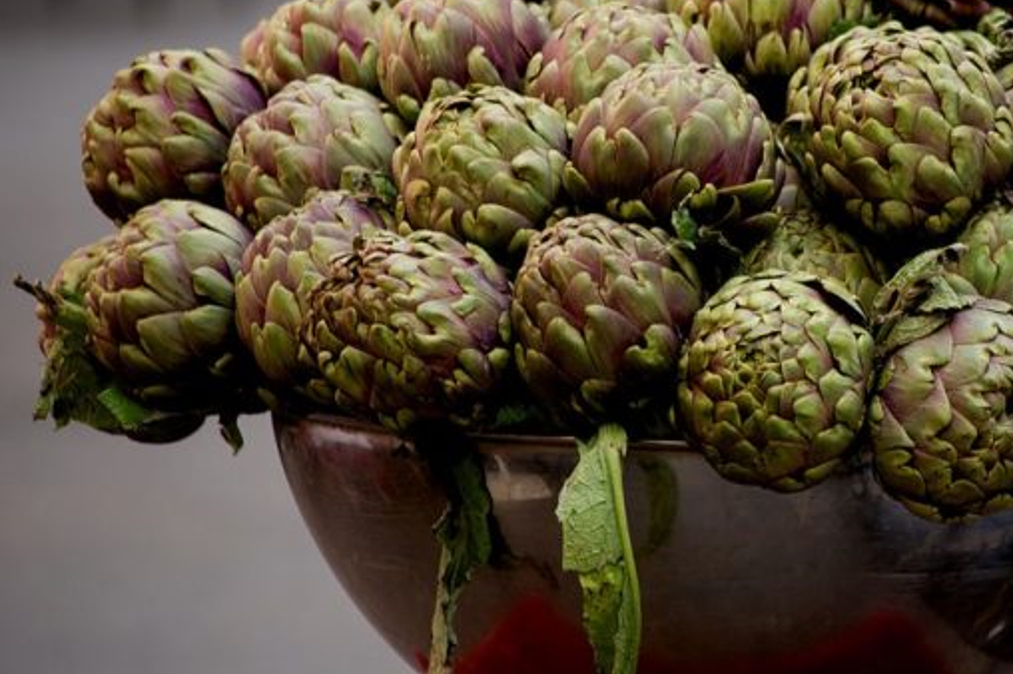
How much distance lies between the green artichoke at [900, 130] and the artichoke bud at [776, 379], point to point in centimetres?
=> 13.1
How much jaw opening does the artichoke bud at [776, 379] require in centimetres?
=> 8.4
